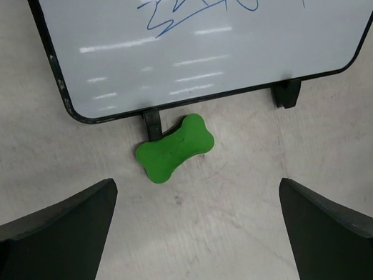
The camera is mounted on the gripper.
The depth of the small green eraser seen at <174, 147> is 0.26 m.
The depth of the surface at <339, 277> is 0.08 m.
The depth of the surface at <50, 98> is 0.25 m.
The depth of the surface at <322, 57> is 0.28 m.
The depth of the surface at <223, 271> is 0.29 m.
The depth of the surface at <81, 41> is 0.19 m.
